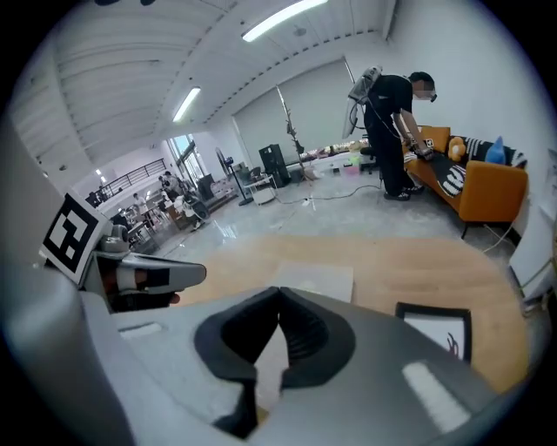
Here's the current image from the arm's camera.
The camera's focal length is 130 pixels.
**which of the point at <330, 206> and the book at <317, 280> does the camera see from farther away**
point at <330, 206>

**How far apart are the book at <317, 280> and the point at <283, 181> in real space, point to point? [meters] Number only.**
3.53

**Which is the far one, the point at <255, 158> or the point at <374, 255>?**
point at <255, 158>

**Am I right that the point at <219, 192> is closer to the camera than the point at <296, 105>, or not? True or false?**
False

